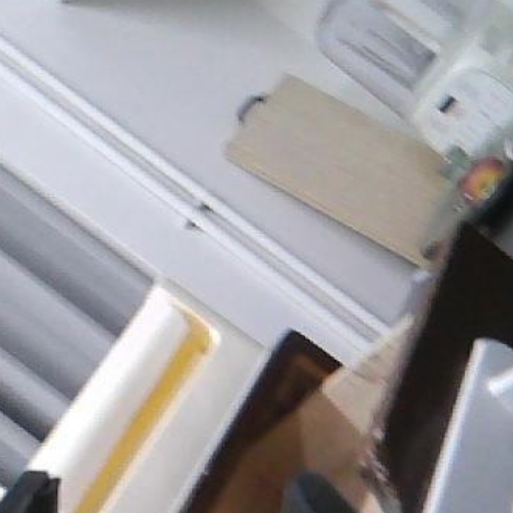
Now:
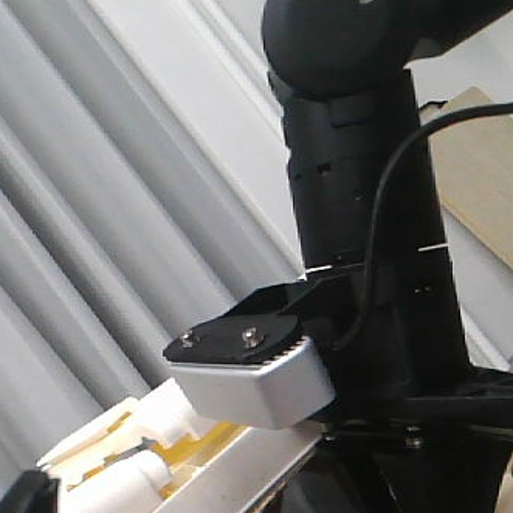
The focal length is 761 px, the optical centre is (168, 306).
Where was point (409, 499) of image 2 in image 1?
moved
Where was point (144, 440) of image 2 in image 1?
out of view
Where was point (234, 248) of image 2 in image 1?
[102, 289]
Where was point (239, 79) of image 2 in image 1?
[61, 124]
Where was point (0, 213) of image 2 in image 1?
out of view
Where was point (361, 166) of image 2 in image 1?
moved
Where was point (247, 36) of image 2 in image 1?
[58, 80]
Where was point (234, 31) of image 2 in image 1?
[44, 79]
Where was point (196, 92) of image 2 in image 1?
[21, 146]
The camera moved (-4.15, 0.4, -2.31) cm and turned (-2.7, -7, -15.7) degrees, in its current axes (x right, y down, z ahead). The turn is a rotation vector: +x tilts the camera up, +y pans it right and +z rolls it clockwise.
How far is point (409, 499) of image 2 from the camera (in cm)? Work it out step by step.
In image 1: it moved, so can't triangulate
Estimated depth ≈ 26.7 cm
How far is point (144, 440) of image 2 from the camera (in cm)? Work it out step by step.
In image 1: out of view, so can't triangulate
Estimated depth ≈ 36.9 cm
